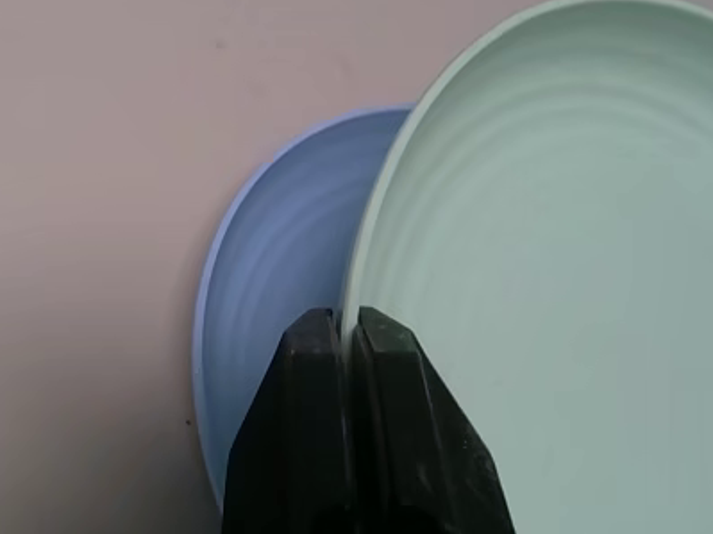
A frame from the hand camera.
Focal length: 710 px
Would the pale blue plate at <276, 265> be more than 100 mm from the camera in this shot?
Yes
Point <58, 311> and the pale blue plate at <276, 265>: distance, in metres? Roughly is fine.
About 0.07 m
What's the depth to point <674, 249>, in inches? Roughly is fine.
About 7 in
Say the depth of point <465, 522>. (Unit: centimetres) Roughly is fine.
About 8 cm
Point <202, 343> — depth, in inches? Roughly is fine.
About 7 in
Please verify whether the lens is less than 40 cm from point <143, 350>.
Yes
